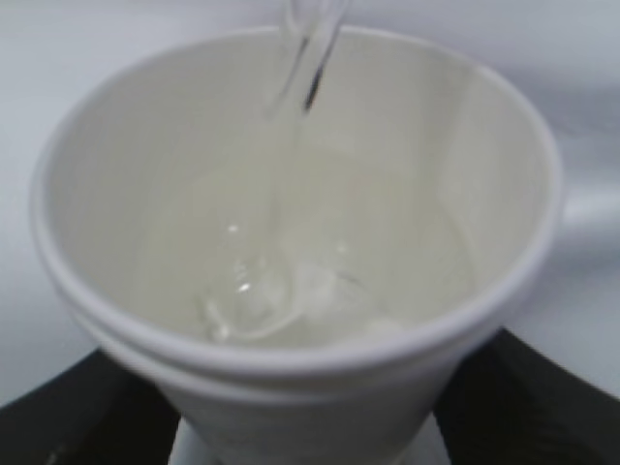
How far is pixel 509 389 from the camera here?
0.260ft

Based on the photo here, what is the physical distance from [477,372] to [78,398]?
0.068 m

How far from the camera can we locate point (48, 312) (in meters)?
0.146

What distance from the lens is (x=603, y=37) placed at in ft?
0.959

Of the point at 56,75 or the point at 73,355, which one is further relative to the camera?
the point at 56,75

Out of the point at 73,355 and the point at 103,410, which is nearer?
the point at 103,410

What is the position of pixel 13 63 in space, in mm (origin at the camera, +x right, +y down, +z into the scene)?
(-154, -78, 247)

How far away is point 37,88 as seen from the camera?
0.759ft

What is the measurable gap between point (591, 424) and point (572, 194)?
0.147m

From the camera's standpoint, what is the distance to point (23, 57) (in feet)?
0.825

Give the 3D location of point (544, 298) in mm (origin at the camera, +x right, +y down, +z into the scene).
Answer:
(76, 27, 157)

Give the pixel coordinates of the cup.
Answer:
(292, 368)

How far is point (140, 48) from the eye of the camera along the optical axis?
0.262 m

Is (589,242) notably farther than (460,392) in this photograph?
Yes

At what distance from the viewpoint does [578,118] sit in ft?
0.752

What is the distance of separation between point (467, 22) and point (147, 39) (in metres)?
0.192

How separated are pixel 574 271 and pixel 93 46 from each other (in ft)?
0.843

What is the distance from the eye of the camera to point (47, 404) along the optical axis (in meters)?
0.070
